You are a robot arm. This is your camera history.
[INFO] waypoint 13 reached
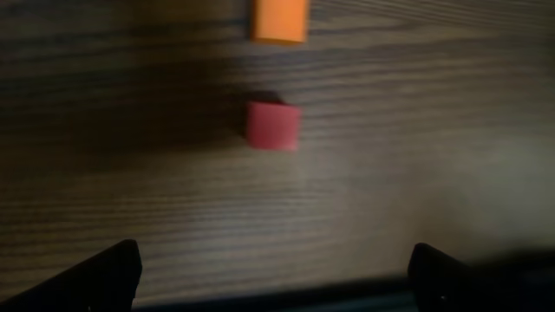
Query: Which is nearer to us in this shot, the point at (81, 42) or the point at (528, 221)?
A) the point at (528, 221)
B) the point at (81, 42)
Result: B
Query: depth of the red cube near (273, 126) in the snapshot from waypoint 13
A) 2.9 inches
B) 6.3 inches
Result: B
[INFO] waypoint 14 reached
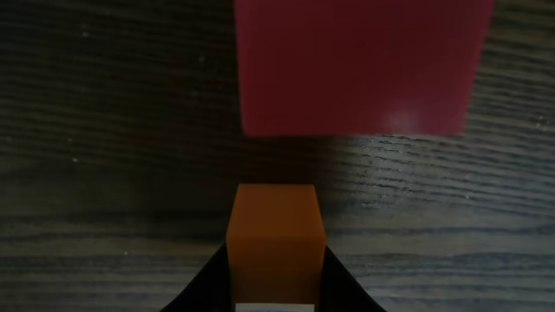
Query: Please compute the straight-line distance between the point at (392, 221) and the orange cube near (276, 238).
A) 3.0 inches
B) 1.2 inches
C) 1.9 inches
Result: C
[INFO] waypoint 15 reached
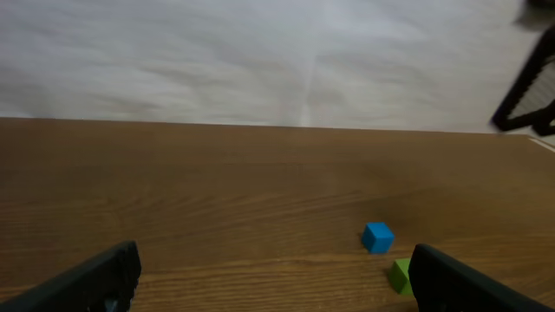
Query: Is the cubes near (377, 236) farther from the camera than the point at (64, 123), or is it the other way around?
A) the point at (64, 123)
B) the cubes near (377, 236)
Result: A
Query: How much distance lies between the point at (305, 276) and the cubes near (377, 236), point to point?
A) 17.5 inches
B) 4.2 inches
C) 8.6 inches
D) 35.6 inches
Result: B
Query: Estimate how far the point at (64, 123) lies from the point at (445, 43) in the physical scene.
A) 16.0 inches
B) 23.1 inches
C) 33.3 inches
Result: C
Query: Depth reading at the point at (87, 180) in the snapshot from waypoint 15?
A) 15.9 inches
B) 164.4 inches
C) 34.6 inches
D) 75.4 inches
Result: A
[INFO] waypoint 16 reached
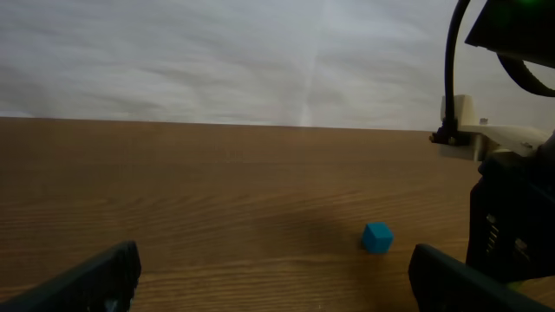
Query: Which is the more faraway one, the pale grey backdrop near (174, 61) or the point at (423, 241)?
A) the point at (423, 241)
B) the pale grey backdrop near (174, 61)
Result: B
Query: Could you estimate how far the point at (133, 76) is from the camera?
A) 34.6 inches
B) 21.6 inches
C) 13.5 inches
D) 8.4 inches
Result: B
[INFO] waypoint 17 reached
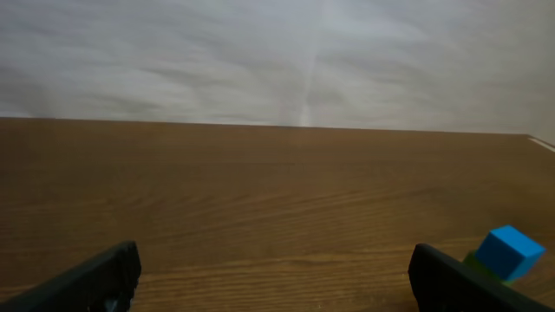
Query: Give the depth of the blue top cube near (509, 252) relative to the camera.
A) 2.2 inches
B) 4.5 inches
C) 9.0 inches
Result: C
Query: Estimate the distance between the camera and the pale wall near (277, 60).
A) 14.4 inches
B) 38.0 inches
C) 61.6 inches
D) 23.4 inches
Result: D
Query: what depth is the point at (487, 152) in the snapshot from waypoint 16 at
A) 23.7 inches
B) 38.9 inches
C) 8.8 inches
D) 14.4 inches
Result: C
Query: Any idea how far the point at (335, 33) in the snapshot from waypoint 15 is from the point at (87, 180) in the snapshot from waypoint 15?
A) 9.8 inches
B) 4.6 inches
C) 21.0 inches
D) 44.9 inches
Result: C
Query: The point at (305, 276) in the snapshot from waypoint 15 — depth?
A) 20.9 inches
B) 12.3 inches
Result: B
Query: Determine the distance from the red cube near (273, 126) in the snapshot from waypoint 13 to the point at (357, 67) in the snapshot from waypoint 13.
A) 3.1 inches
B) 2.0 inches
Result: A
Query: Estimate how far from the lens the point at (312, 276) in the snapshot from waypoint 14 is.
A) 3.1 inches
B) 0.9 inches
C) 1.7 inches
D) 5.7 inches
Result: A
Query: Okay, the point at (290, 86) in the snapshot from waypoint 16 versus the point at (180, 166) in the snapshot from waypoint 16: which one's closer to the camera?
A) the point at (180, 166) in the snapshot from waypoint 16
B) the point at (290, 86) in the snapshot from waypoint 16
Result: A
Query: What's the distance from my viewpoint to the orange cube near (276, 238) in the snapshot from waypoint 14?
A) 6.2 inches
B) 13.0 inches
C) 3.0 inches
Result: C
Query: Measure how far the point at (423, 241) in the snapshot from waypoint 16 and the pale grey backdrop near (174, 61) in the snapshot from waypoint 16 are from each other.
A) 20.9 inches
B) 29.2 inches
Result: A
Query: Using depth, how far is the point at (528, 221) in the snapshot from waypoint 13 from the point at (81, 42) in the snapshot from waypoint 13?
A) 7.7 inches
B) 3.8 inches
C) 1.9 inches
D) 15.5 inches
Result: D
